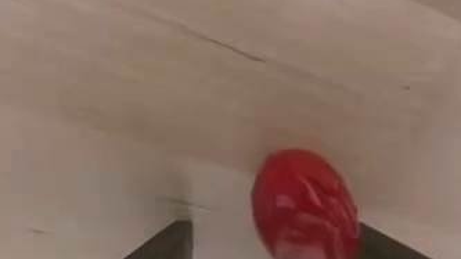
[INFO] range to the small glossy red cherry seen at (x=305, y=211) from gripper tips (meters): 0.022
